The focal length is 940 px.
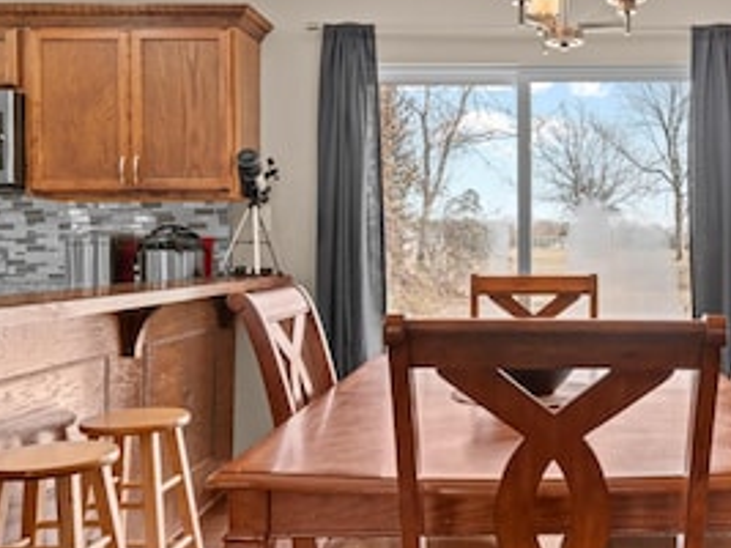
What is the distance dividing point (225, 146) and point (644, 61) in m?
1.95

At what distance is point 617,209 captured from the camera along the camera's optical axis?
4.38 metres

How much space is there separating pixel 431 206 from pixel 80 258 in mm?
1581

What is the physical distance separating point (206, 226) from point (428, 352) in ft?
11.5

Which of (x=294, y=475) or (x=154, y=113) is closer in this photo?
(x=294, y=475)

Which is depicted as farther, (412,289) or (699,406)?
(412,289)

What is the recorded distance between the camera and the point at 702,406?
121 cm

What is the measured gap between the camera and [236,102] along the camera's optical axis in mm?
4255

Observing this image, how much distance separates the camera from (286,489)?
1.52 metres

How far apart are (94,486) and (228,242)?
2231mm

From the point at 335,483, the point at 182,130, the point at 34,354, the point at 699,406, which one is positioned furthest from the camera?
the point at 182,130

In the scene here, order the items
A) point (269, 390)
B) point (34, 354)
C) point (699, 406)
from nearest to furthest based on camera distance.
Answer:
point (699, 406)
point (269, 390)
point (34, 354)

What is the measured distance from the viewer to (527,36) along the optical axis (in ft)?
14.2

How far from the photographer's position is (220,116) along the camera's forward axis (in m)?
4.25

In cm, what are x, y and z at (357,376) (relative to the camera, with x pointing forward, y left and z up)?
(250, 1, -27)

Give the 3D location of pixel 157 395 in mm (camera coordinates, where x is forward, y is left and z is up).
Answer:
(3710, 739, -447)

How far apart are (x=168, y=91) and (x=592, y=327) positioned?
134 inches

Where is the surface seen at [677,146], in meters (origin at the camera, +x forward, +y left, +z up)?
(4.29, -1.50, 0.61)

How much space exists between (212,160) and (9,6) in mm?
1089

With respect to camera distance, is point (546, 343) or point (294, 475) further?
point (294, 475)

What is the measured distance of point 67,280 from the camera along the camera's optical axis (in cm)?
468

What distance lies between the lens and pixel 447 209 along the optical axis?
4532mm

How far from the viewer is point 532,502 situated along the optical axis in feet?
4.32
